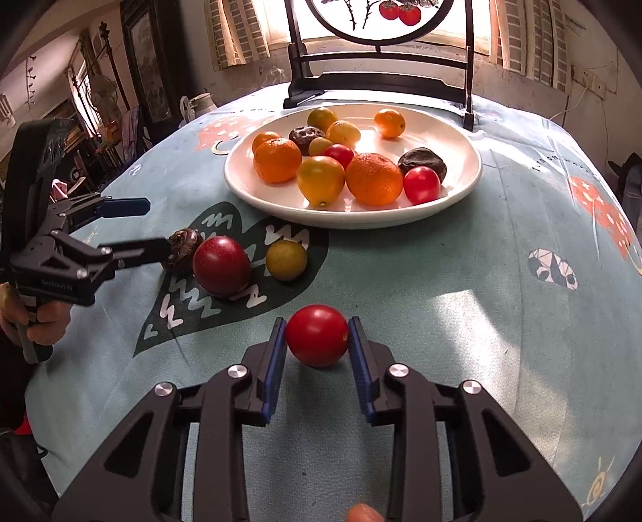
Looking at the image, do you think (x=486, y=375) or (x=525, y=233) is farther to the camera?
(x=525, y=233)

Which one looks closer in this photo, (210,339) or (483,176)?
(210,339)

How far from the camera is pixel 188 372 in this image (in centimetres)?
12.8

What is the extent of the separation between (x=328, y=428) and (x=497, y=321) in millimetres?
111

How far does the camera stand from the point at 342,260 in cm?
16.4

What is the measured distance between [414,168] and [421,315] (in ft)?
0.349

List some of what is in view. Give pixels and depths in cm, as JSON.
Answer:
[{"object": "white plate", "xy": [462, 193], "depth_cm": 14.4}, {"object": "red tomato", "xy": [317, 335], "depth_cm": 10.5}, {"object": "standing screen", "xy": [381, 64], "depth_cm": 76.7}]

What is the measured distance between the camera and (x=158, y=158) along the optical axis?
1.161 feet

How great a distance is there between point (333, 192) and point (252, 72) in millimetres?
1331

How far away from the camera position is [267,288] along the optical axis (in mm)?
163

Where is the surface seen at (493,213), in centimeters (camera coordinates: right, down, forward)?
(14.7, -4.0, 16.6)

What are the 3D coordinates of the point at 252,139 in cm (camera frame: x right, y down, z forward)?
(-7.8, -14.6, 26.0)

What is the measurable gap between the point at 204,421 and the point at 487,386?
12.7 cm

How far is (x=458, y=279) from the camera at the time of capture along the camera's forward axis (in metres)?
0.137

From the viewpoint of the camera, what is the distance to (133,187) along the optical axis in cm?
31.1

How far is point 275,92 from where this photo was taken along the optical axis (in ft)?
1.819

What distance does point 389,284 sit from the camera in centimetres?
14.6

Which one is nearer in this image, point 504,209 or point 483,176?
point 504,209
